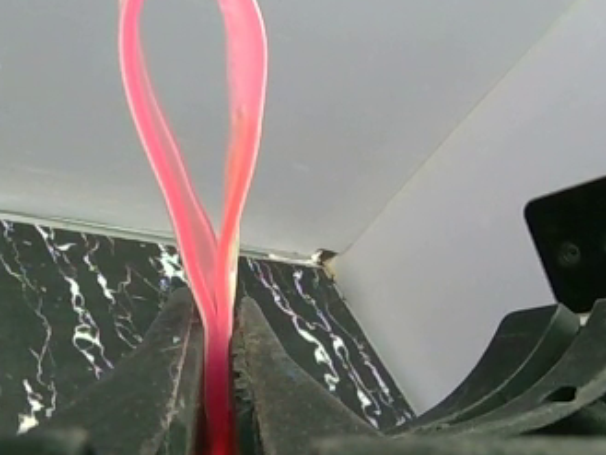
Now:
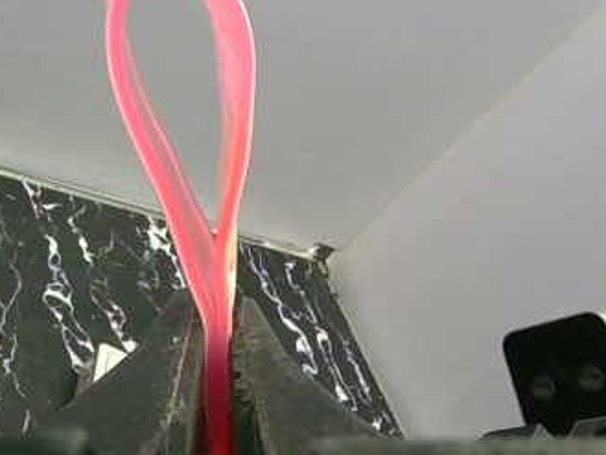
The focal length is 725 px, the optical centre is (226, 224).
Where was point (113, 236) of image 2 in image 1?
[129, 269]
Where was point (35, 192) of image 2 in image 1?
[49, 234]
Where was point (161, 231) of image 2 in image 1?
[173, 257]
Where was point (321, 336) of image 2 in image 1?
[337, 343]
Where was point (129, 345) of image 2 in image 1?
hidden
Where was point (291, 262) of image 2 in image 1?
[299, 272]
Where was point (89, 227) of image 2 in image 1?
[105, 263]
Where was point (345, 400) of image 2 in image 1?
[368, 404]
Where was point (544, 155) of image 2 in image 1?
[537, 147]
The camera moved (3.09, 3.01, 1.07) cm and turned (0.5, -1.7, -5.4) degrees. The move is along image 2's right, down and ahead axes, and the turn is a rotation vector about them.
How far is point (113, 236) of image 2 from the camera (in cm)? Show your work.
In image 1: (129, 269)
Lens distortion: small
Without the rotation = (129, 269) rotated by (-0.5, 1.7, 5.4) degrees = (147, 267)
Parallax in x = 147 − 113 = 34 px
Pixels from centre = 147 − 226 = -79 px
Depth = (focal length × move right − pixels from centre × move ahead) / parallax = (725 × 3.09 − (-79) × 1.07) / 34 = (2240.25 − (-84.53)) / 34 = 2324.78 / 34 = 68.4 cm
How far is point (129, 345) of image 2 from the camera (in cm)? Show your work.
In image 1: hidden, so can't triangulate
Estimated depth ≈ 57.5 cm
